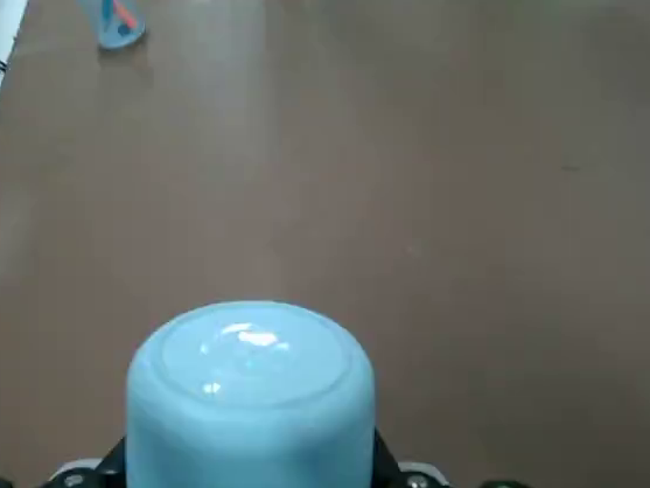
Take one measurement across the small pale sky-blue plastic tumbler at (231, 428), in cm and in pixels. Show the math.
Actual size ≈ 5.8 cm
Opposite edges: (127, 428), (374, 428)
Size in the image = 374 - 127 = 247 px
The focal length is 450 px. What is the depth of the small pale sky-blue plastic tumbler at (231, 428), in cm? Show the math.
Distance from the camera = focal length * actual size / size in the image = 450 * 5.8 / 247 = 10.6 cm
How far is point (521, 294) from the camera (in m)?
0.362
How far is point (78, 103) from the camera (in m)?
0.665
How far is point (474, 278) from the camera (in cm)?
37.8
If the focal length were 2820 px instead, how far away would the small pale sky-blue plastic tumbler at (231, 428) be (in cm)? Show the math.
Distance from the camera = focal length * actual size / size in the image = 2820 * 5.8 / 247 = 66.2 cm
